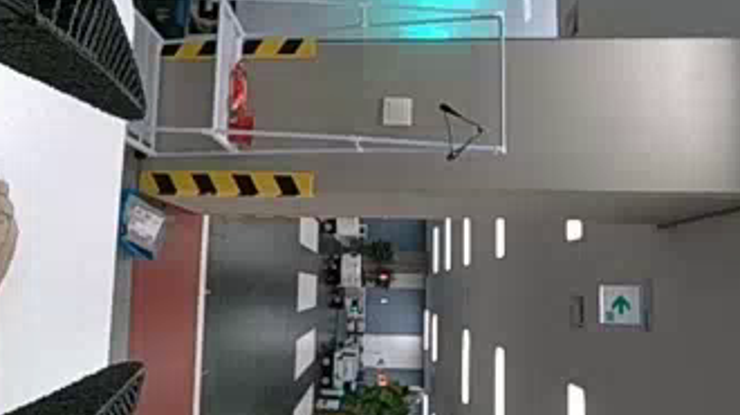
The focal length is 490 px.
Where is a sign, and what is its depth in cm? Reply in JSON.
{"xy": [622, 297], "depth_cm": 283.9}
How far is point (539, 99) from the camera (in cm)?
206.4
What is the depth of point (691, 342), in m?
2.449
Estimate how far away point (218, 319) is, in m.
3.561
